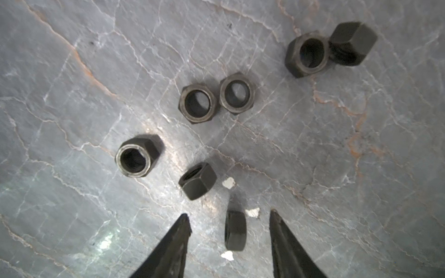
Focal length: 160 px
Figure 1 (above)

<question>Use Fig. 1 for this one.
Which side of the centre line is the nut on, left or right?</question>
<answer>Right.</answer>
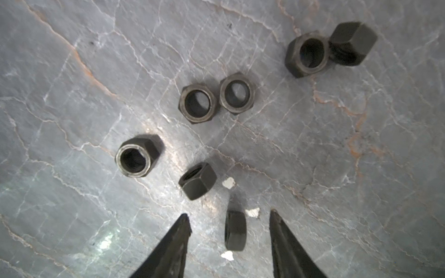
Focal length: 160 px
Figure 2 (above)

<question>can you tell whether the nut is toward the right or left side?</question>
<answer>Right.</answer>
